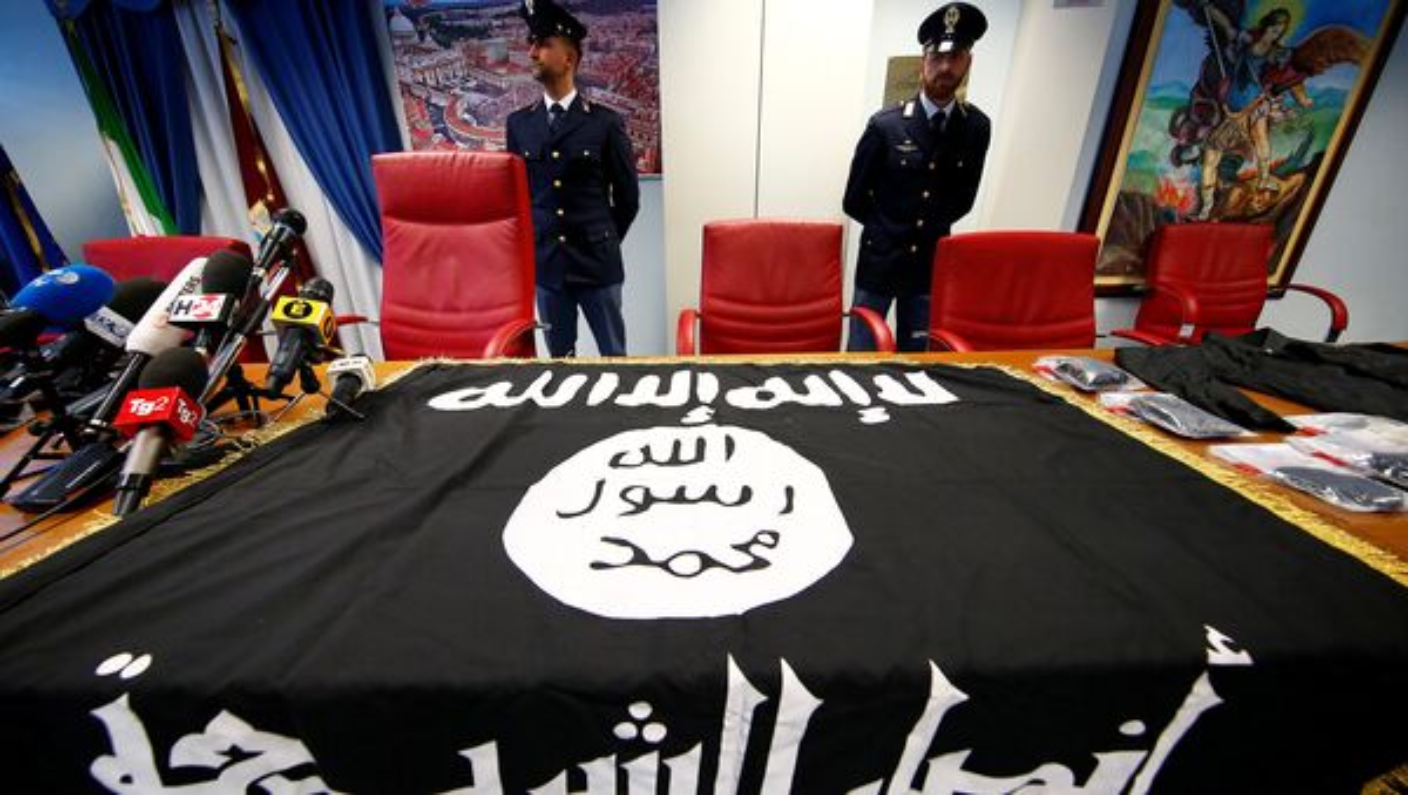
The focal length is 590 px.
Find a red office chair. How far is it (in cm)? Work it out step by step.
Pixel: (1212, 284)
Opposite edges: (1151, 287), (1334, 294)
Size in the image = sqrt((1334 - 1151)**2 + (294 - 287)**2) = 183 px
Actual size ~ 61.9 cm
Depth = focal length * actual size / size in the image = 590 * 61.9 / 183 = 199.6 cm
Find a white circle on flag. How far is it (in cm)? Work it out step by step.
Pixel: (679, 524)
Opposite edges: (505, 533), (843, 517)
Size in the image = sqrt((843 - 505)**2 + (533 - 517)**2) = 338 px
Actual size ~ 38.1 cm
Depth = focal length * actual size / size in the image = 590 * 38.1 / 338 = 66.5 cm
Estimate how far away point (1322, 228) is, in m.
2.232
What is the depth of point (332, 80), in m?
1.949
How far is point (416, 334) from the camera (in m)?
1.405
